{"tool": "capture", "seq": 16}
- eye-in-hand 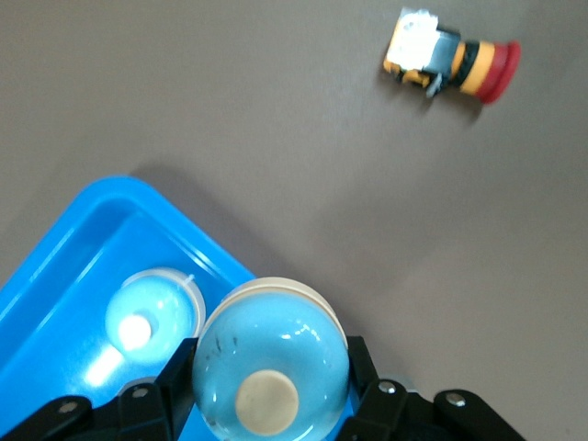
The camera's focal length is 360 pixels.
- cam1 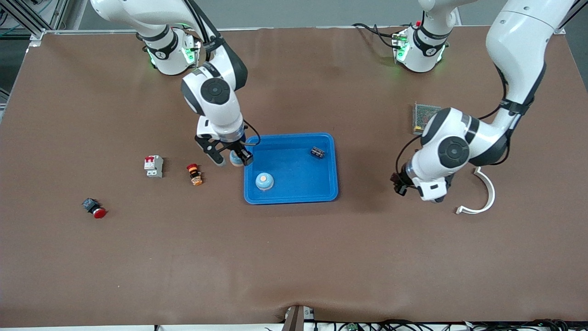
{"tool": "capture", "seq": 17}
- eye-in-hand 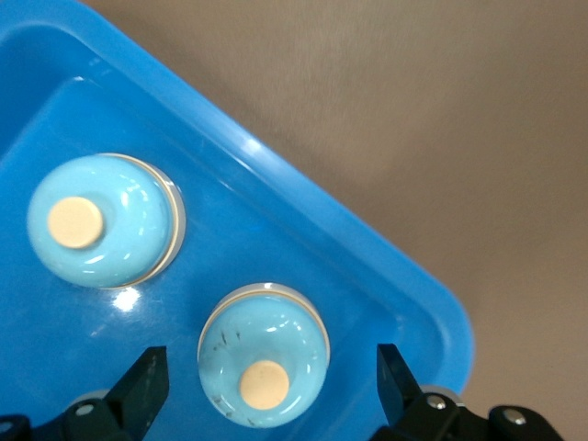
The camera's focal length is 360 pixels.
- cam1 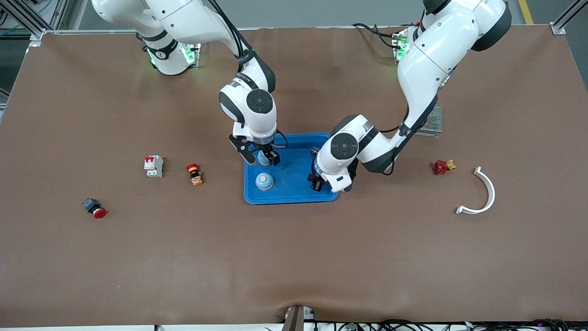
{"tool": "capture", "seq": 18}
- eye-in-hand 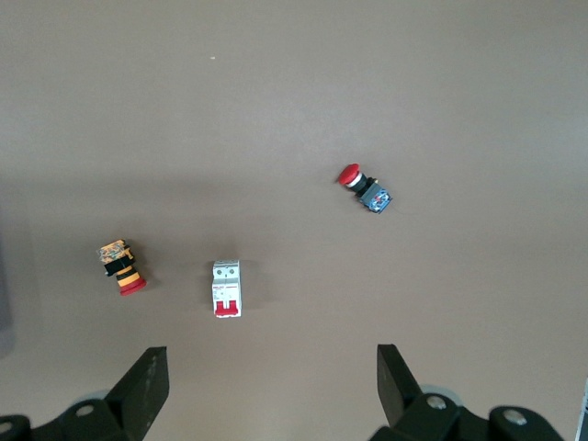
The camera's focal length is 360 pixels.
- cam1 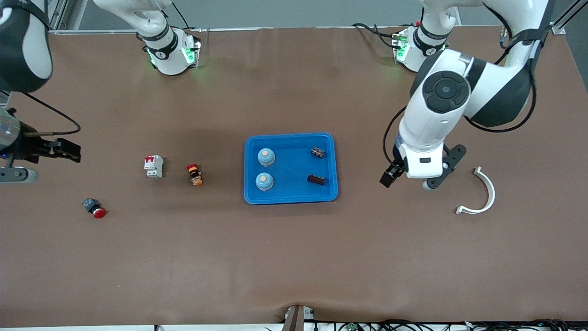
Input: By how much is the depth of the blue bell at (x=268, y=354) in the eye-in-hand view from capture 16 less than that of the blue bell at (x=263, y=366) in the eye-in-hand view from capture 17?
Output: 1.2 in.
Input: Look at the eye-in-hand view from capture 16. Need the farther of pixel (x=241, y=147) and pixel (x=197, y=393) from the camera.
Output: Pixel (x=241, y=147).
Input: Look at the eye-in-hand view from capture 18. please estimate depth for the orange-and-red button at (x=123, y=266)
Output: 19.6 in.
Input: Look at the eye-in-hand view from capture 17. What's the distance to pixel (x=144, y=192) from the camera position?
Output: 6.0 in.
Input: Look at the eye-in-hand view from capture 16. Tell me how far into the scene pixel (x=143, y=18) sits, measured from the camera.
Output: 10.0 in.
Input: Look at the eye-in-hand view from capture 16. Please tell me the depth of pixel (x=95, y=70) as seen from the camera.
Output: 10.1 in.
